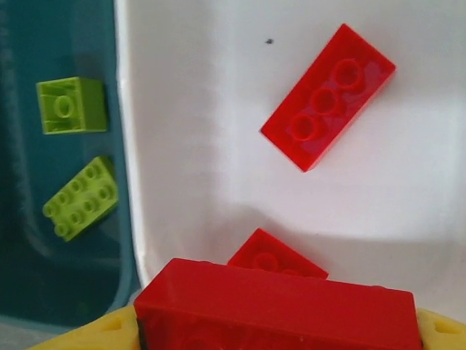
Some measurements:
**To approach the green brick at (88, 197) from its side facing toward the gripper, should you come in from the left or right, in the camera's view?**
right

**If this photo were flipped horizontally, would the green brick at (88, 197) appear on the left or right side of the gripper?**
right

